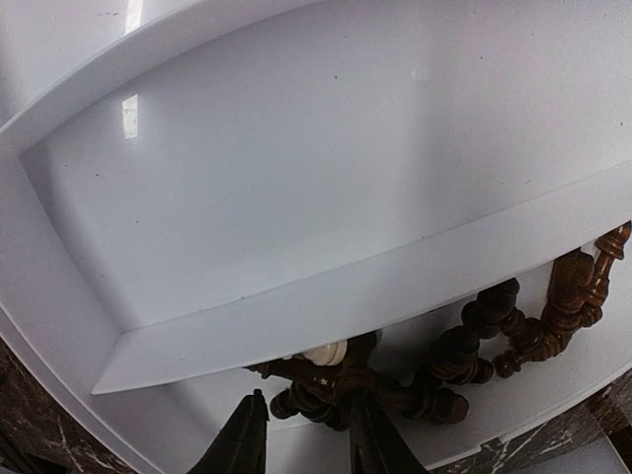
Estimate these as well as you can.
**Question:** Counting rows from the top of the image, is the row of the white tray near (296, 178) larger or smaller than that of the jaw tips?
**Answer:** Smaller

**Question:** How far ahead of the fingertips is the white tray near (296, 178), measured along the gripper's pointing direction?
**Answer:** 0.03m

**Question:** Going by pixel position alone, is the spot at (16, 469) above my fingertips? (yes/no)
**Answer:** No

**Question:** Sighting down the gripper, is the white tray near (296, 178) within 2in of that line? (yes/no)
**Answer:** No

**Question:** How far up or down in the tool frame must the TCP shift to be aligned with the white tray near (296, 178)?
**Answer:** 0.06m up

